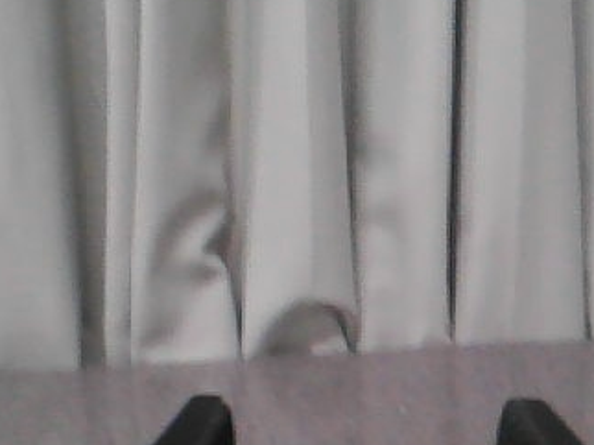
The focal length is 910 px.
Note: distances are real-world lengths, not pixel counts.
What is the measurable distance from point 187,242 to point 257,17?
192mm

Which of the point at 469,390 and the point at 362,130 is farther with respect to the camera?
the point at 362,130

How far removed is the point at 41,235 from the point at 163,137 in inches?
4.97

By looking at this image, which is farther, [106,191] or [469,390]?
[106,191]

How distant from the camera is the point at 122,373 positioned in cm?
75.3

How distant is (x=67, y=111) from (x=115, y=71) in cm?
5.9

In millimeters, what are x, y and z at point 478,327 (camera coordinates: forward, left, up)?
(781, -158, -91)

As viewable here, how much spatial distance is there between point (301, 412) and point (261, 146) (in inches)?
8.41

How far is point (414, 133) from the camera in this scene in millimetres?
738

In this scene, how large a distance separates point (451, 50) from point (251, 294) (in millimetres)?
259

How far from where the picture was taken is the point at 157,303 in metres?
0.76

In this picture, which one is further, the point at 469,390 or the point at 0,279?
the point at 0,279

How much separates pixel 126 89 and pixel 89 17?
0.203 feet

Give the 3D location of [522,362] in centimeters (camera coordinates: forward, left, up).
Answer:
(73.8, -18.6, -11.5)

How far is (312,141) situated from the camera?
28.30 inches

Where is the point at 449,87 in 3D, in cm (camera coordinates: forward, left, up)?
(72.9, -12.4, 11.0)

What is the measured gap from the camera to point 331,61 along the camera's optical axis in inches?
28.29

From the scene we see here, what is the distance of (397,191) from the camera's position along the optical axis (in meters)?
0.76

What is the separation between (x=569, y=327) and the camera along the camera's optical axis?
785 mm

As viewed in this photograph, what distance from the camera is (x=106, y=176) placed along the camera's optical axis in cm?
73.7

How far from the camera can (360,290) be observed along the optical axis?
0.78 meters
